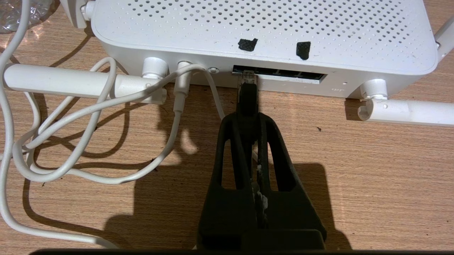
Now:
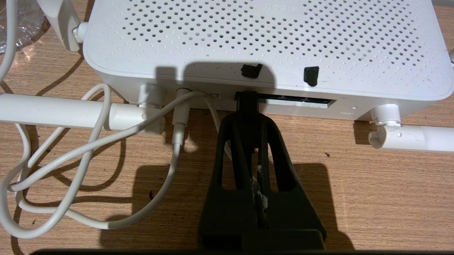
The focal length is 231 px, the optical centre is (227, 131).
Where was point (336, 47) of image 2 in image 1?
[327, 25]
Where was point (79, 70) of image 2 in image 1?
[86, 48]
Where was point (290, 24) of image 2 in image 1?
[284, 4]
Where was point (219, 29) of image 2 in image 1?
[217, 7]
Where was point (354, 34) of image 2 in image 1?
[344, 13]
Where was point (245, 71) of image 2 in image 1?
[242, 44]
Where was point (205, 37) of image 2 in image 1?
[205, 13]
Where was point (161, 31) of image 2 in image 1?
[164, 8]
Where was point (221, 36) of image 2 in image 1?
[220, 13]
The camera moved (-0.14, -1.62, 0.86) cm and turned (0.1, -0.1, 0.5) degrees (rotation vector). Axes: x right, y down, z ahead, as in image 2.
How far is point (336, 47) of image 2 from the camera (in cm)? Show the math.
Match in image 1: (327, 25)
Lens distortion: small
Without the rotation = (327, 25) rotated by (-0.1, 0.1, -0.5) degrees = (326, 25)
Parallax in y = 25 - 47 = -22 px
Pixels from centre = 25 - 131 = -106 px
Depth = (focal length * move down - pixels from centre * move ahead) / parallax = (231 * (-1.62) - (-106) * 0.86) / (-22) = (-374.22 - (-91.16)) / (-22) = -283.06 / (-22) = 12.9 cm
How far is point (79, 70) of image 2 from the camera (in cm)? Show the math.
Match in image 1: (86, 48)
Lens distortion: small
Without the rotation = (86, 48) rotated by (-0.1, 0.1, -0.5) degrees = (86, 50)
Parallax in y = 50 - 70 = -20 px
Pixels from centre = 50 - 131 = -81 px
Depth = (focal length * move down - pixels from centre * move ahead) / parallax = (231 * (-1.62) - (-81) * 0.86) / (-20) = (-374.22 - (-69.66)) / (-20) = -304.56 / (-20) = 15.2 cm
